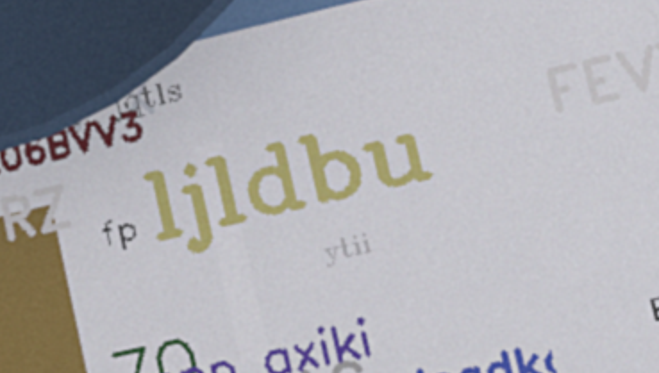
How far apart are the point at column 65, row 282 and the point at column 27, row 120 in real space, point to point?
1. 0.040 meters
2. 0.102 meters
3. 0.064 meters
1. 0.040 meters
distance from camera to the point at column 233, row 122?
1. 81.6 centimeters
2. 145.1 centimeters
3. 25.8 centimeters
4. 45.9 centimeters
3. 25.8 centimeters
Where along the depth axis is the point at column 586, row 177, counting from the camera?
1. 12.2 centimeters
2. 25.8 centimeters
2. 25.8 centimeters
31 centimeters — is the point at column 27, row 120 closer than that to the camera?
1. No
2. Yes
2. Yes
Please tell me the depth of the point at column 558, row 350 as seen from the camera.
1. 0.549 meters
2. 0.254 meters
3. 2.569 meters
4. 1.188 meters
2. 0.254 meters
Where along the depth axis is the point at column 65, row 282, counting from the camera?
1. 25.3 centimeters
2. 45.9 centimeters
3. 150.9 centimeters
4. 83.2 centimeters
1. 25.3 centimeters
